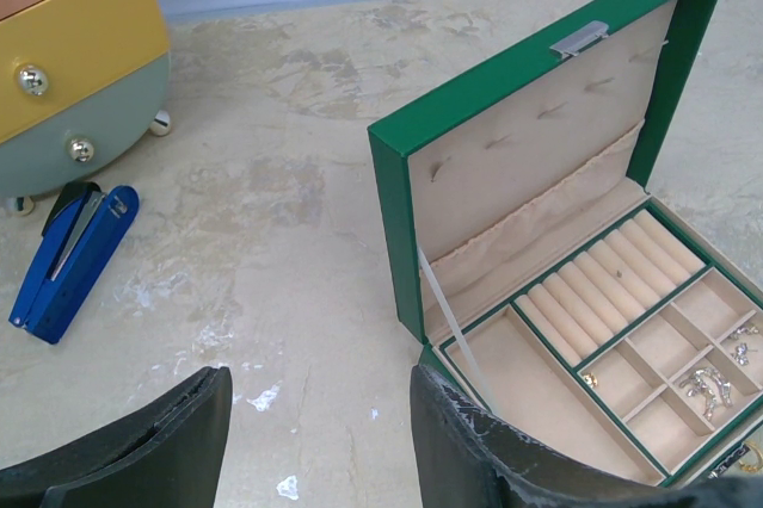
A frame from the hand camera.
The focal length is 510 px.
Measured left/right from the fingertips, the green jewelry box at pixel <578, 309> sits 17.7 centimetres right.
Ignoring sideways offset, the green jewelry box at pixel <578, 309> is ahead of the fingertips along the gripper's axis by 15.9 centimetres.
